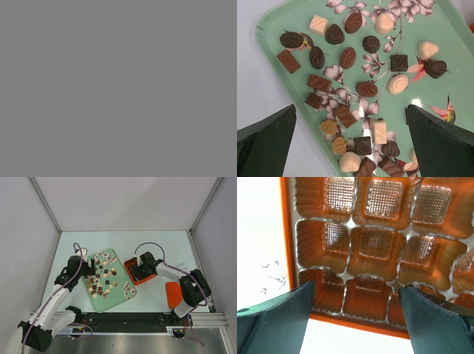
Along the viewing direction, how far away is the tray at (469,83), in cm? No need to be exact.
32 cm
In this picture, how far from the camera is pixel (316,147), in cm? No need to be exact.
30 cm
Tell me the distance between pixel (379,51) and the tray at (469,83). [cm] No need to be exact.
16 cm
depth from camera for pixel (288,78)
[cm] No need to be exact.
30 cm
